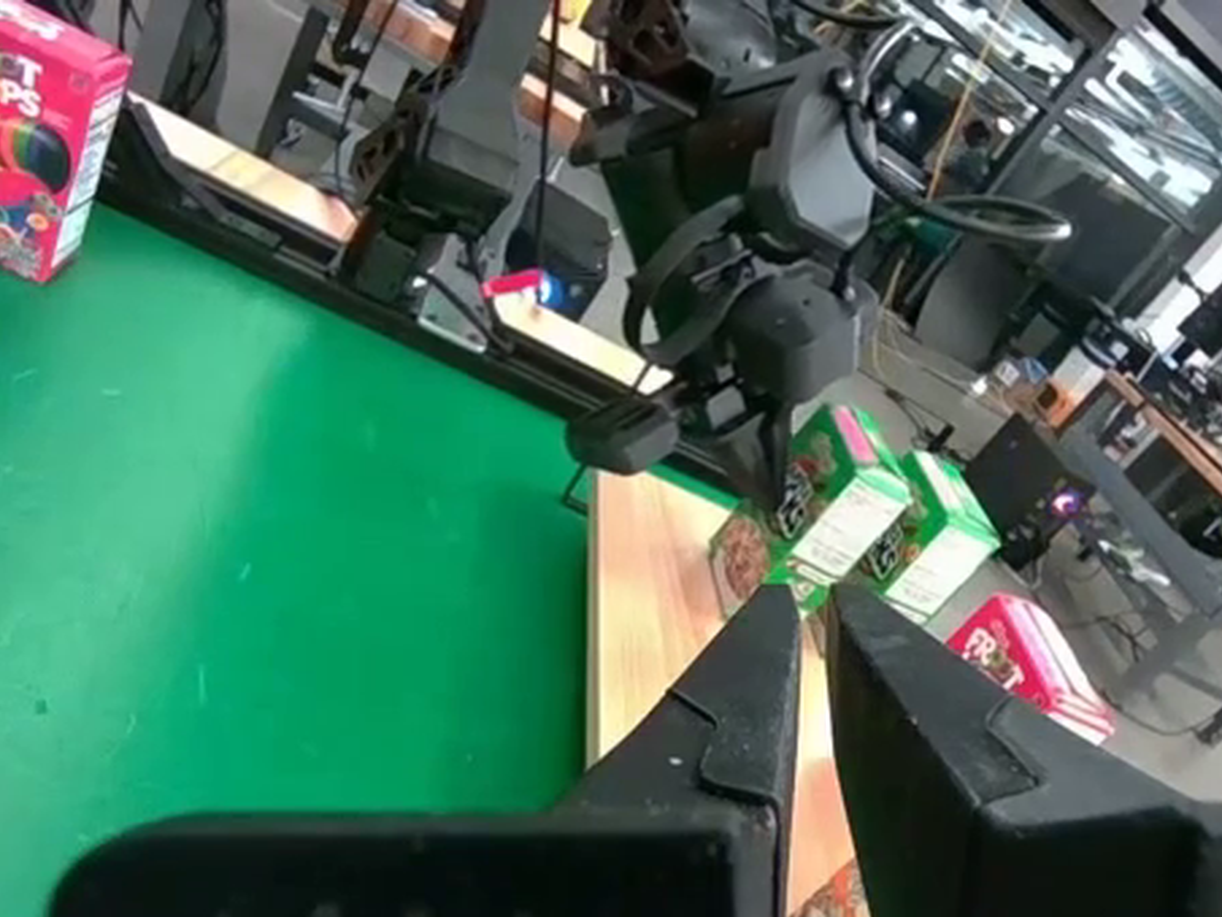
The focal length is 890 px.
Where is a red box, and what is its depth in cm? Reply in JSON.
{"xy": [1009, 639], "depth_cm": 41.5}
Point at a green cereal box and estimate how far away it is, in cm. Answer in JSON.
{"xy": [793, 545], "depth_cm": 47.4}
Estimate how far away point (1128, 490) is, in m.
3.451
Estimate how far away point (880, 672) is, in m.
0.081
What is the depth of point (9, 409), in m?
0.387
